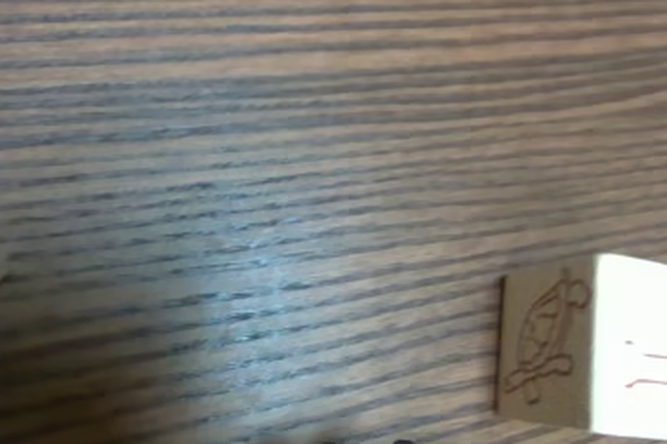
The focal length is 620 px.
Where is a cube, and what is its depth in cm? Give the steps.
Pixel: (612, 368)
Endpoints: (611, 433), (623, 256)
Size in pixels = √((623 − 611)² + (433 − 256)²) = 177 px
Actual size ≈ 2.9 cm
Distance = focal length × actual size ÷ size in pixels = 620 × 2.9 ÷ 177 = 10.2 cm
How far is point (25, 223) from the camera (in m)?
0.10
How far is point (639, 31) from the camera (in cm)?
15.6
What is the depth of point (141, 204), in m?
0.11
